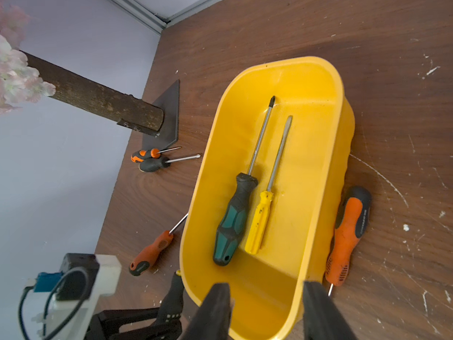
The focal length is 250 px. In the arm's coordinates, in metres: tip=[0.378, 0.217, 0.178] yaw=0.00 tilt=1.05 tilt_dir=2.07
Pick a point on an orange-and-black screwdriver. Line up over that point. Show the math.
Orange-and-black screwdriver: at (352, 215)
Spot straight below the gripper: (379, 283)
Gap right in the picture ≈ -0.005 m
Gap up in the picture ≈ 0.050 m
Picture right, in the arm's axes = (cos(yaw), sin(yaw)) = (cos(0.00), sin(0.00)) = (1.000, 0.000)
Picture up, in the arm's axes = (-sin(yaw), cos(yaw)) = (0.000, 1.000)
Move = gap right × picture right + gap up × picture up = -0.005 × (1.000, 0.000) + 0.050 × (0.000, 1.000) = (-0.005, 0.050) m
New position = tip + move = (0.378, 0.217) + (-0.005, 0.050) = (0.373, 0.267) m
Distance to move = √((-0.005)² + 0.050²) = 0.050 m
Already lined up (within 0.02 m)? 0.050 ≥ 0.02, so no
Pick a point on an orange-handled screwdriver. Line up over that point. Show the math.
Orange-handled screwdriver: at (145, 260)
Spot straight below the gripper: (379, 283)
Gap right in the picture ≈ -0.361 m
Gap up in the picture ≈ 0.020 m
Picture right, in the arm's axes = (cos(yaw), sin(yaw)) = (cos(0.00), sin(0.00)) = (1.000, 0.000)
Picture up, in the arm's axes = (-sin(yaw), cos(yaw)) = (0.000, 1.000)
Move = gap right × picture right + gap up × picture up = -0.361 × (1.000, 0.000) + 0.020 × (0.000, 1.000) = (-0.361, 0.020) m
New position = tip + move = (0.378, 0.217) + (-0.361, 0.020) = (0.017, 0.237) m
Distance to move = √((-0.361)² + 0.020²) = 0.362 m
Already lined up (within 0.02 m)? 0.362 ≥ 0.02, so no
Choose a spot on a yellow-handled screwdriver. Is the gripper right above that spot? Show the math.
Yellow-handled screwdriver: at (255, 237)
Spot straight below the gripper: (379, 283)
Gap right in the picture ≈ -0.122 m
Gap up in the picture ≈ 0.041 m
Picture right, in the arm's axes = (cos(yaw), sin(yaw)) = (cos(0.00), sin(0.00)) = (1.000, 0.000)
Picture up, in the arm's axes = (-sin(yaw), cos(yaw)) = (0.000, 1.000)
Move = gap right × picture right + gap up × picture up = -0.122 × (1.000, 0.000) + 0.041 × (0.000, 1.000) = (-0.122, 0.041) m
New position = tip + move = (0.378, 0.217) + (-0.122, 0.041) = (0.256, 0.258) m
Distance to move = √((-0.122)² + 0.041²) = 0.129 m
Lined up (within 0.02 m)? 0.129 ≥ 0.02, so no
